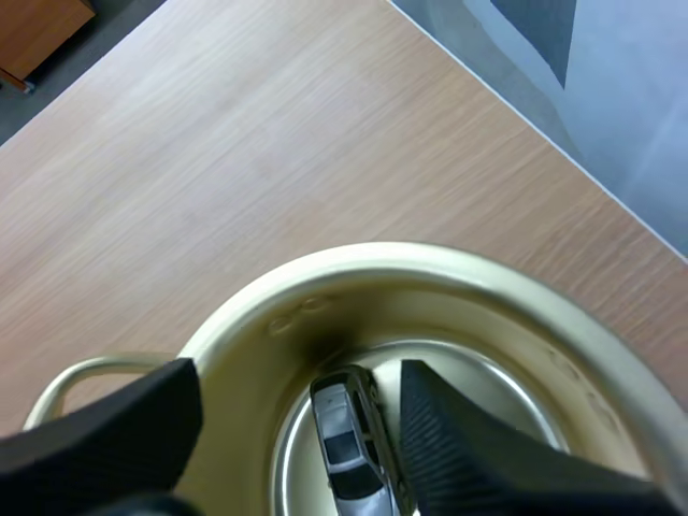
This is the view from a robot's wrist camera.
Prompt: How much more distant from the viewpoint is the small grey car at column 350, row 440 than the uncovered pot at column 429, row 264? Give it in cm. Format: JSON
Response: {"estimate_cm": 2.9}

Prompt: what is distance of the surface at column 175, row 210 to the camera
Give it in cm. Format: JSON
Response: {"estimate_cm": 26.1}

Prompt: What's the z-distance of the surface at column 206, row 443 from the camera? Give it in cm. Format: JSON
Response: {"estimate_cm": 15.7}

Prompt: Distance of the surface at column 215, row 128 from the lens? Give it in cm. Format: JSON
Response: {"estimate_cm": 27.0}

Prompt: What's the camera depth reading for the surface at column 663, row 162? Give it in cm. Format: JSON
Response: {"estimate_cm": 19.0}

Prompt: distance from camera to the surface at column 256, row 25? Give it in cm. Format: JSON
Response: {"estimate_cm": 28.5}

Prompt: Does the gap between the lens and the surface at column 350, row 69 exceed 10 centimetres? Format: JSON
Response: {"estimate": true}

